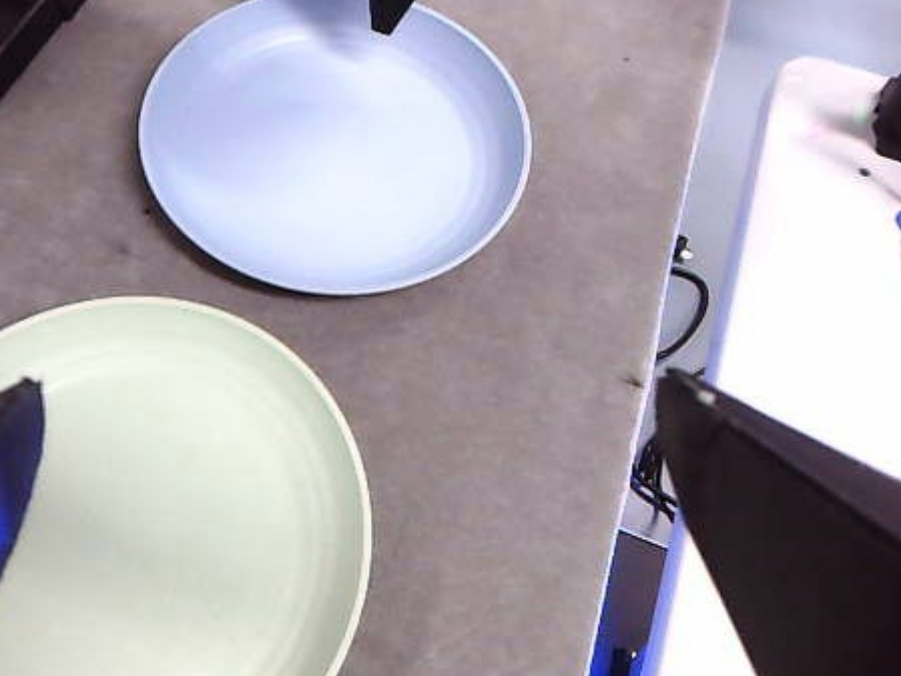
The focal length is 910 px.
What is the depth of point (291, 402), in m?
0.387
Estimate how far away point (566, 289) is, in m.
0.445
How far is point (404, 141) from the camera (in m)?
0.488
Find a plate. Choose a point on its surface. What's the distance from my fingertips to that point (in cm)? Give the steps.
Where the fingertips would meet: pixel (352, 404), depth ~ 13.3 cm
Plate: pixel (334, 157), depth ~ 48.0 cm
Ahead = object depth - fingertip depth = 48.0 - 13.3 = 34.7 cm
Right of the fingertips ~ -1.0 cm
Down from the fingertips ~ -6.0 cm
Total distance = sqrt(ahead**2 + right**2 + down**2) = sqrt(34.7**2 + (-1.0)**2 + (-6.0)**2) = 35.2 cm
